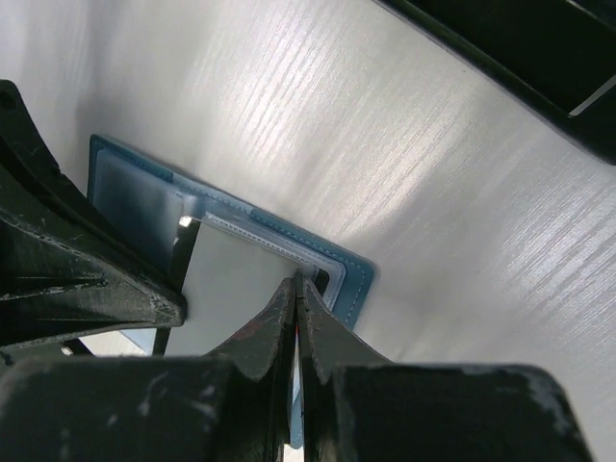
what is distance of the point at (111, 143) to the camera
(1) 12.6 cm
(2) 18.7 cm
(2)
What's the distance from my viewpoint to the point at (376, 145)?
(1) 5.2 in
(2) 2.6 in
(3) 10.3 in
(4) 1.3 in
(1)
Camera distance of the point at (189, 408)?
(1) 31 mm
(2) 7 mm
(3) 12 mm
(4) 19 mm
(1)
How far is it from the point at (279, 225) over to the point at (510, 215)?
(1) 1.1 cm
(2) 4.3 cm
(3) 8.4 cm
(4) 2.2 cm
(3)
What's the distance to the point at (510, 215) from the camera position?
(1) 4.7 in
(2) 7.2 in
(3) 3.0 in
(1)
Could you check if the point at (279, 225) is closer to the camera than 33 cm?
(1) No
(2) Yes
(2)
